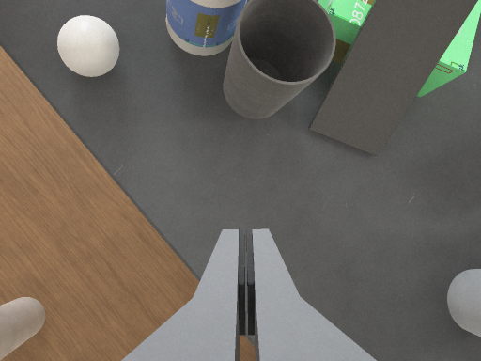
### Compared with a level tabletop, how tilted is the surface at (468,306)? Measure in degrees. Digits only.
84

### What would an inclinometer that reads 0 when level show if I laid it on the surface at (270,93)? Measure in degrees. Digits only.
87

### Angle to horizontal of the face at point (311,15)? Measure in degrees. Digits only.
88

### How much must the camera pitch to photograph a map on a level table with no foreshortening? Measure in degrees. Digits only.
13

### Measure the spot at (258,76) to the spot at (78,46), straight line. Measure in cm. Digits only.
12.0

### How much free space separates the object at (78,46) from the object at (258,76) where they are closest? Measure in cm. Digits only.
7.4

